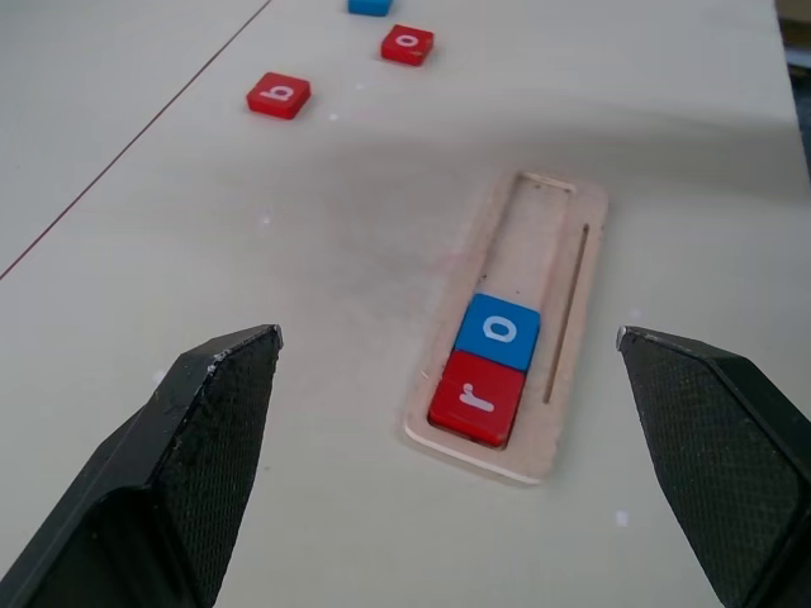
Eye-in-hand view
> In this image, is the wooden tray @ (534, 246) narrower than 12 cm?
yes
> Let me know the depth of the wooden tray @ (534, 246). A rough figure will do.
10 in
